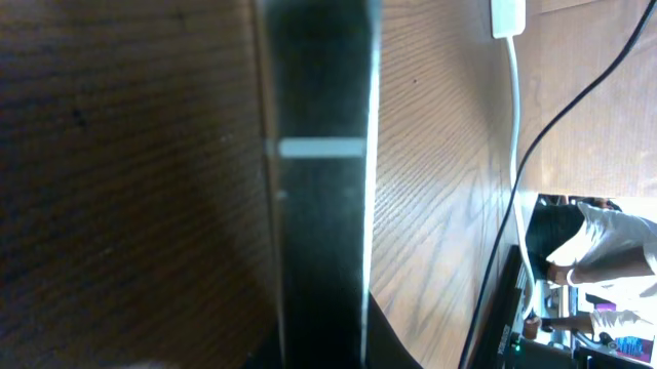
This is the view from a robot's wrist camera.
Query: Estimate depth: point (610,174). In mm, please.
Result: From the lens, point (610,174) is about 746 millimeters away.
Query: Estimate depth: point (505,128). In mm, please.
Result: From the lens, point (505,128) is about 454 millimeters away.
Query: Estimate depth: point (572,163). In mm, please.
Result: From the lens, point (572,163) is about 785 millimeters away.
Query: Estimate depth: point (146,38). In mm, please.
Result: From the lens, point (146,38) is about 84 millimeters away.
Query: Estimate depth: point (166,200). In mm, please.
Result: From the lens, point (166,200) is about 90 millimeters away.
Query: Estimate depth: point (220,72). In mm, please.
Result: From the lens, point (220,72) is about 101 millimeters away.
